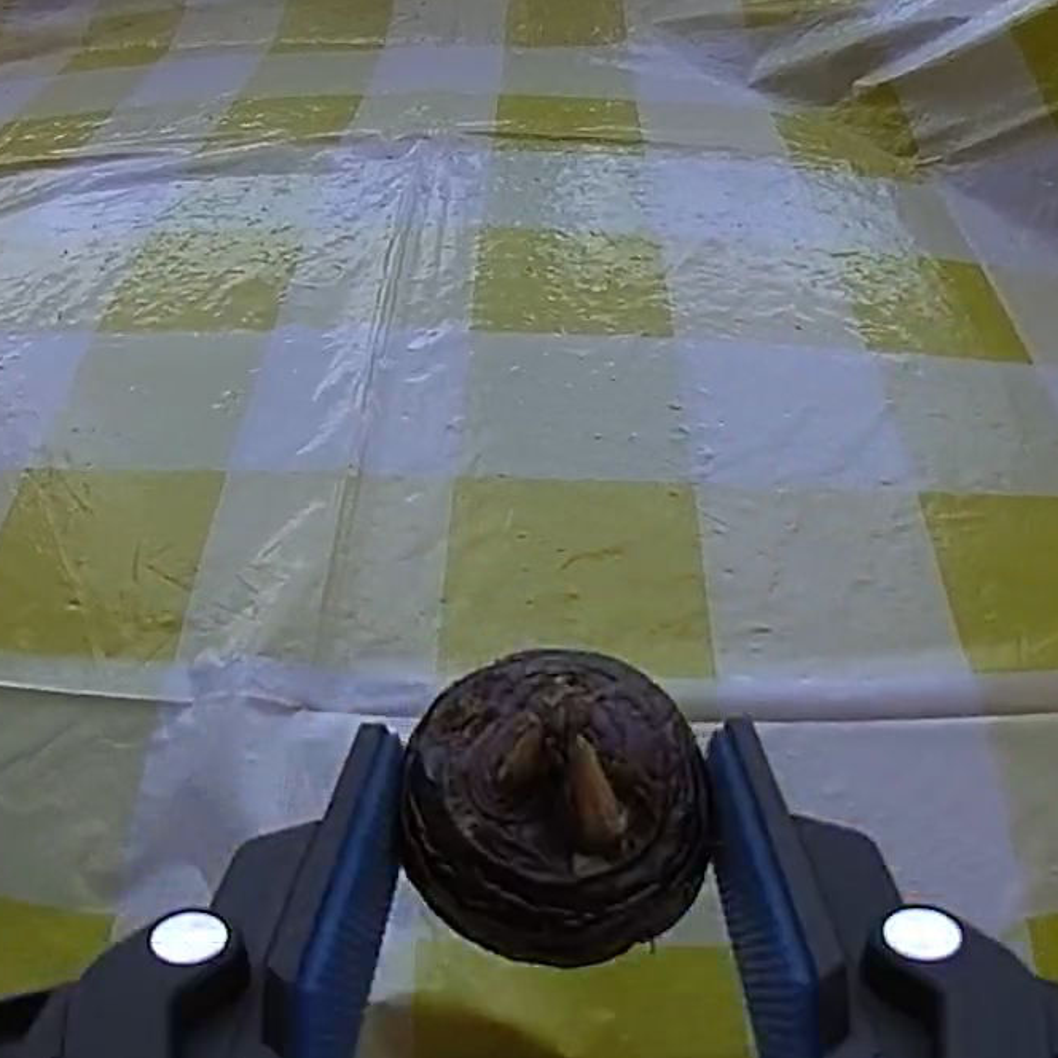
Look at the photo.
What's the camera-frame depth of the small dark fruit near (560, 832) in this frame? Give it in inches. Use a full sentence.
The range from the camera to the small dark fruit near (560, 832) is 4.2 inches.
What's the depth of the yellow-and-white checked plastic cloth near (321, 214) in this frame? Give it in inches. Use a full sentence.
The range from the camera to the yellow-and-white checked plastic cloth near (321, 214) is 12.3 inches.
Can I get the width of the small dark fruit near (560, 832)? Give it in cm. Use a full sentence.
To fit around the small dark fruit near (560, 832), the fingers should spread 3.5 centimetres.
